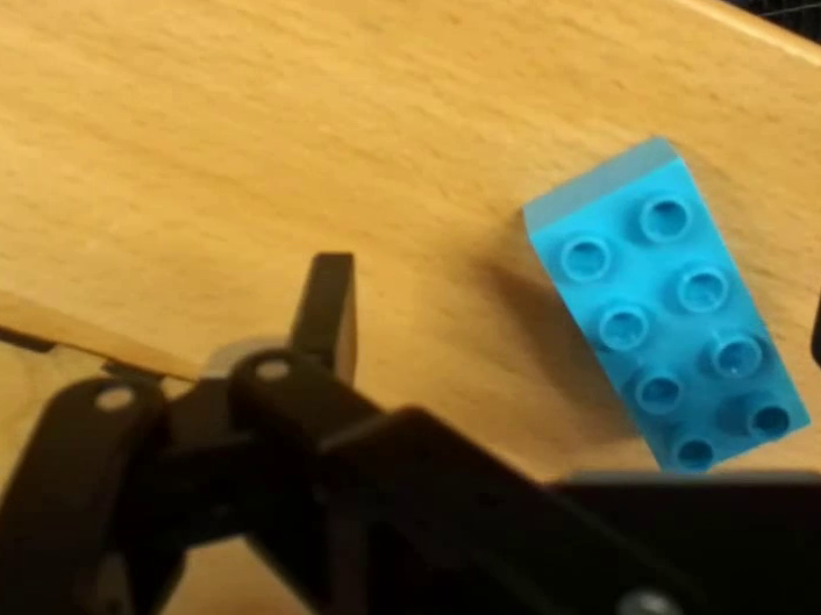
Q1. Edge to edge, how wide is the eight-studded blue toy brick near (659, 310)? No need to be exact. Say it as you would aloud.
A1. three centimetres

Q2. What is the real-world size of the eight-studded blue toy brick near (659, 310) at its longest? No need to be exact. Say it as you would aloud.
A2. six centimetres

